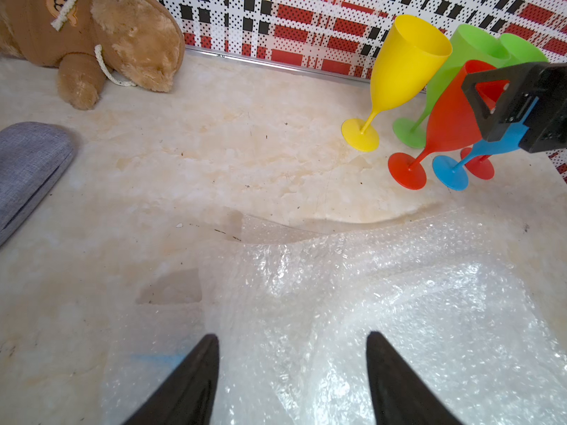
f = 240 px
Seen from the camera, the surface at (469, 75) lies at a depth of 261 millimetres.
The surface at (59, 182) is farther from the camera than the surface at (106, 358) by 61 millimetres.
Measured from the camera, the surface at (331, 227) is 337 millimetres away.
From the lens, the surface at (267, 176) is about 352 millimetres away.
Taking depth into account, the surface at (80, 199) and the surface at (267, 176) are 225 millimetres apart.
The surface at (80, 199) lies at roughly 283 millimetres from the camera.
